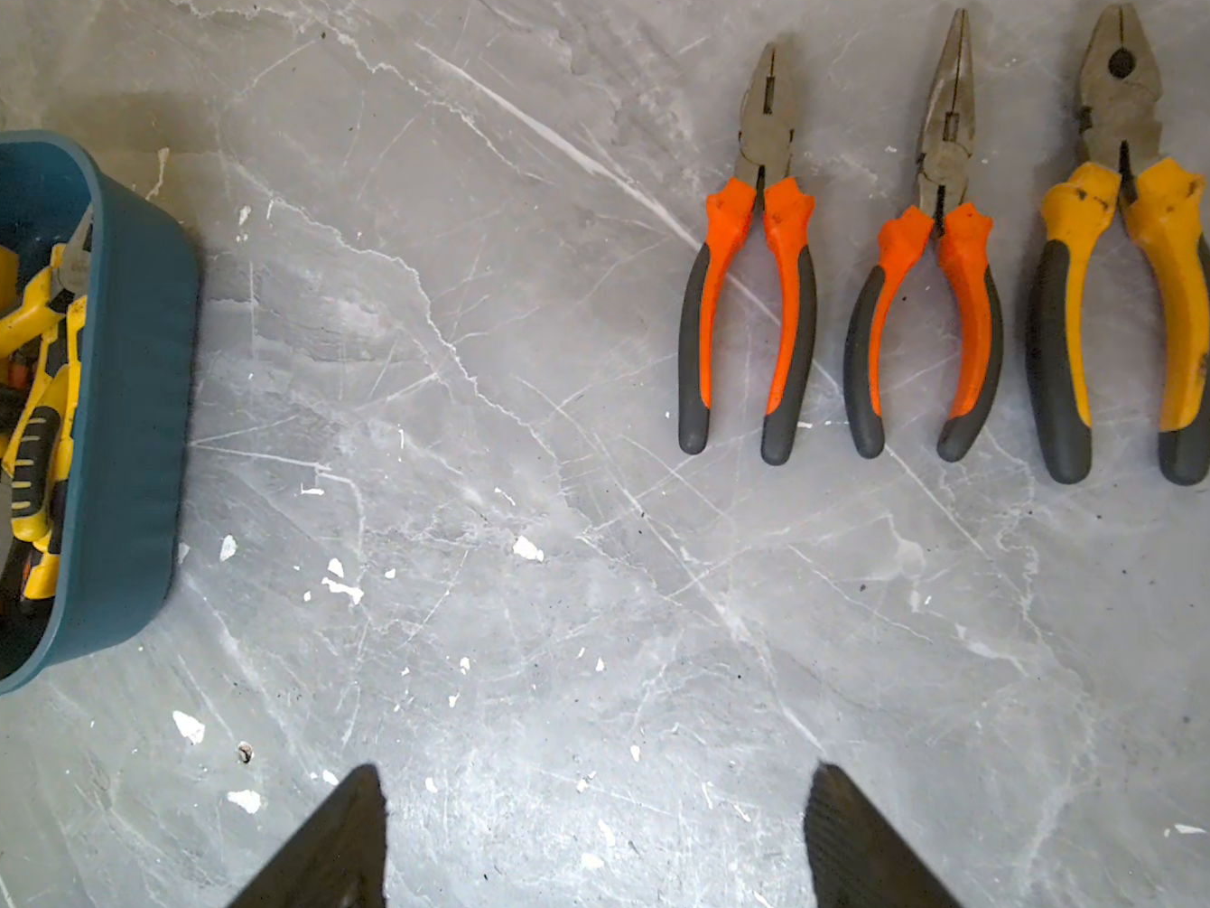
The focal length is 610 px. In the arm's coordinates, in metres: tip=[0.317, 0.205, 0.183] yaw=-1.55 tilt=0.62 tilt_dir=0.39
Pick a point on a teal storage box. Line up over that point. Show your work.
Teal storage box: at (7, 187)
Where the gripper would land: (687, 625)
Offset right in the image: about -0.348 m
Offset up in the image: about 0.204 m
Image right, in the arm's axes = (cos(yaw), sin(yaw)) = (cos(-1.55), sin(-1.55)) = (0.021, -1.000)
Image up, in the arm's axes = (-sin(yaw), cos(yaw)) = (1.000, 0.021)
Move = offset right * image right + offset up * image up = -0.348 * (0.021, -1.000) + 0.204 * (1.000, 0.021) = (0.197, 0.352) m
New position = tip + move = (0.317, 0.205) + (0.197, 0.352) = (0.514, 0.557) m
Distance to move = sqrt(0.197^2 + 0.352^2) = 0.403 m
Already lined up (within 0.02 m)? 0.403 >= 0.02, so no
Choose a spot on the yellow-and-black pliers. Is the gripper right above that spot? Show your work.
Yellow-and-black pliers: at (1127, 180)
Where the gripper would land: (687, 625)
Offset right in the image: about 0.166 m
Offset up in the image: about 0.162 m
Image right, in the arm's axes = (cos(yaw), sin(yaw)) = (cos(-1.55), sin(-1.55)) = (0.021, -1.000)
Image up, in the arm's axes = (-sin(yaw), cos(yaw)) = (1.000, 0.021)
Move = offset right * image right + offset up * image up = 0.166 * (0.021, -1.000) + 0.162 * (1.000, 0.021) = (0.165, -0.163) m
New position = tip + move = (0.317, 0.205) + (0.165, -0.163) = (0.482, 0.042) m
Distance to move = sqrt(0.165^2 + (-0.163)^2) = 0.232 m
Lined up (within 0.02 m)? 0.232 >= 0.02, so no
